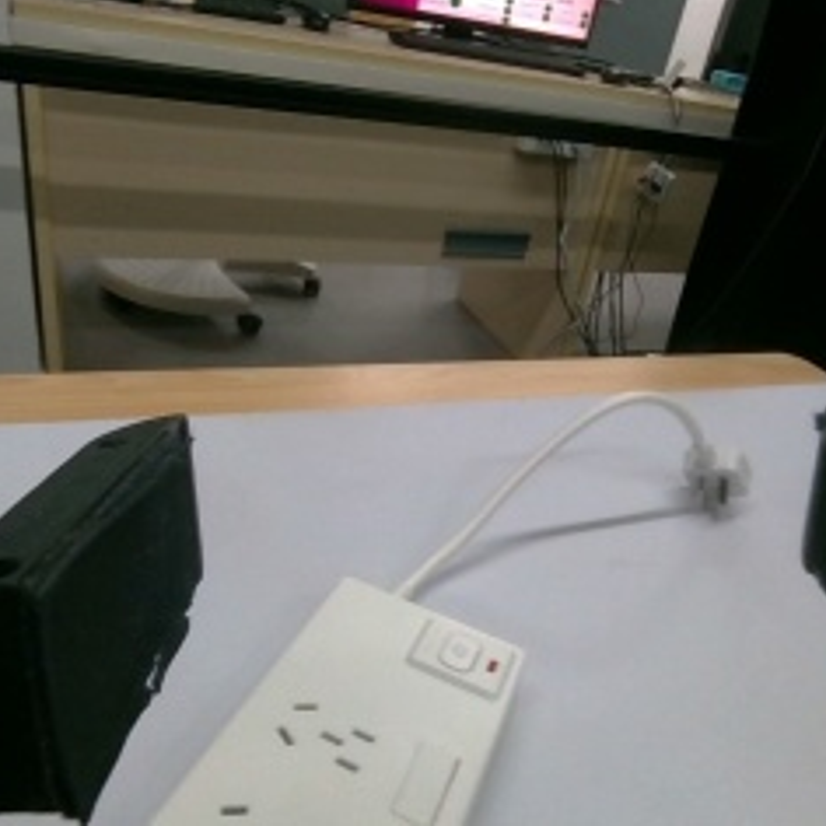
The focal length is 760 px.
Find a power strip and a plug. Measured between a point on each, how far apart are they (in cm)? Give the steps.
Power strip: pixel (358, 736), depth ≈ 26.2 cm
Plug: pixel (719, 470), depth ≈ 45.2 cm
Offset across the image ≈ 21.2 cm
Depth offset = 45.2 − 26.2 = 19.0 cm
Straight-line distance = √(offset across the image² + depth offset²) = √(21.2² + 19.0²) = 28.5 cm
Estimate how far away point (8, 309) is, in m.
1.321
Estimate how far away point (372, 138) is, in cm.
145.1
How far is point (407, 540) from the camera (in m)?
0.396
